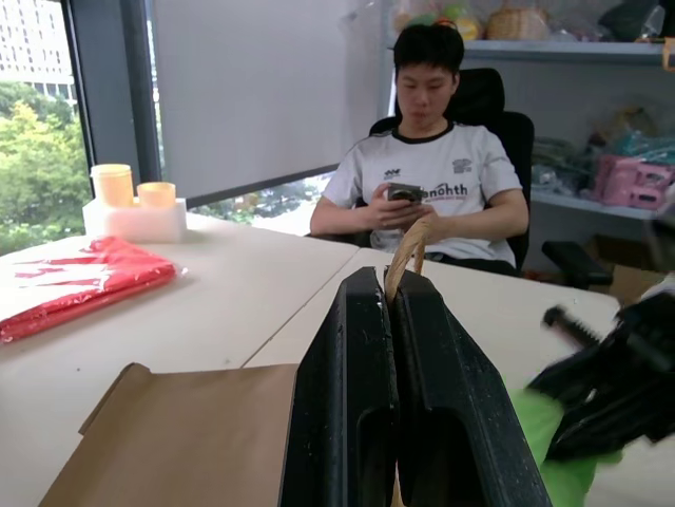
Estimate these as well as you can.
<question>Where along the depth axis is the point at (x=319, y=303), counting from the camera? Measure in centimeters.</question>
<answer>About 53.1 cm</answer>
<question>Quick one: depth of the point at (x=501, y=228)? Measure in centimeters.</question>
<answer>About 103.9 cm</answer>
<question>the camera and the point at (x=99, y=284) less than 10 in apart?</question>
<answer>Nope</answer>
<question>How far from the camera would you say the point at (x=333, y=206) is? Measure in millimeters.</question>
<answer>About 1151 mm</answer>
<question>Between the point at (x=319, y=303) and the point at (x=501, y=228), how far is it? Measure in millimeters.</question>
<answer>About 680 mm</answer>
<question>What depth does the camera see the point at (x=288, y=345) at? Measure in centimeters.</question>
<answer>About 44.1 cm</answer>
